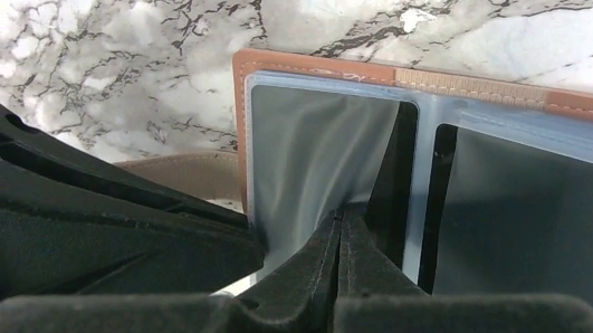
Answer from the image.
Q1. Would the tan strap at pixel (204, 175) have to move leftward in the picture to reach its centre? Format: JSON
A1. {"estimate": "no"}

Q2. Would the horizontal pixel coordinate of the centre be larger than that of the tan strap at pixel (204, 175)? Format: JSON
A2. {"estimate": "yes"}

